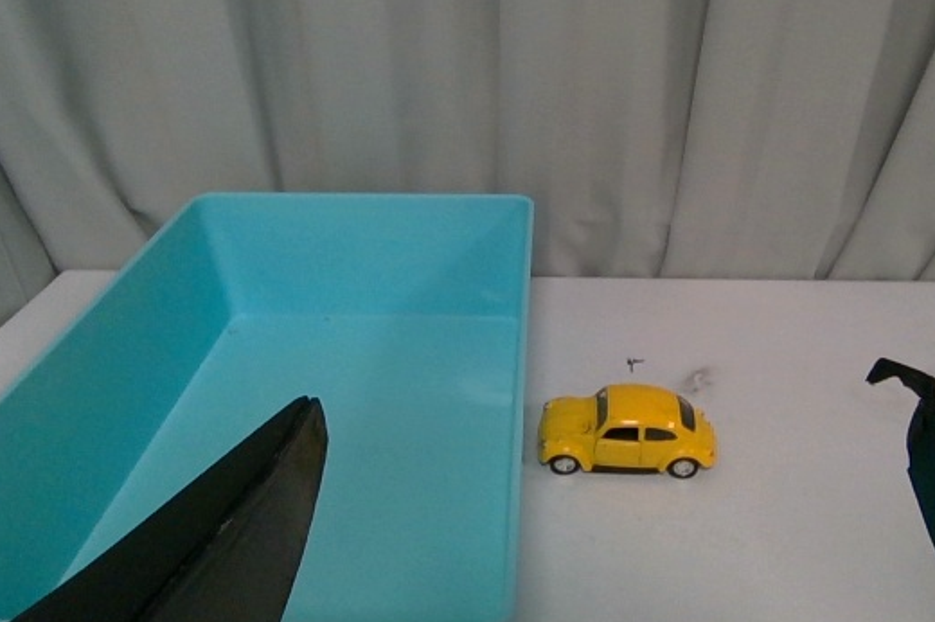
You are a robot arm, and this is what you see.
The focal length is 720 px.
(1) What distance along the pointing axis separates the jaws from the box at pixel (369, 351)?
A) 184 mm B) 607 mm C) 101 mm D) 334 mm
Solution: D) 334 mm
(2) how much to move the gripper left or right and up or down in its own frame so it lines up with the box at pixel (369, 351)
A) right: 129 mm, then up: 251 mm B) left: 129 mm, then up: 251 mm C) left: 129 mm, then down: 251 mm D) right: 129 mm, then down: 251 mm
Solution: C) left: 129 mm, then down: 251 mm
